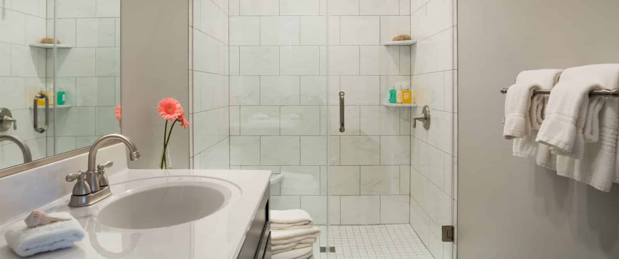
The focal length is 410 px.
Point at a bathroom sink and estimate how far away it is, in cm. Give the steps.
Pixel: (163, 205)
Opposite edges: (98, 214), (231, 193)
Size in the image = √((231 - 98)² + (214 - 193)²) = 135 px
Real size ≈ 37.9 cm
Depth = focal length × real size / size in the image = 410 × 37.9 / 135 = 115.1 cm
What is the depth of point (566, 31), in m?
1.263
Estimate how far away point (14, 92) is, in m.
0.933
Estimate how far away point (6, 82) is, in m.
0.910
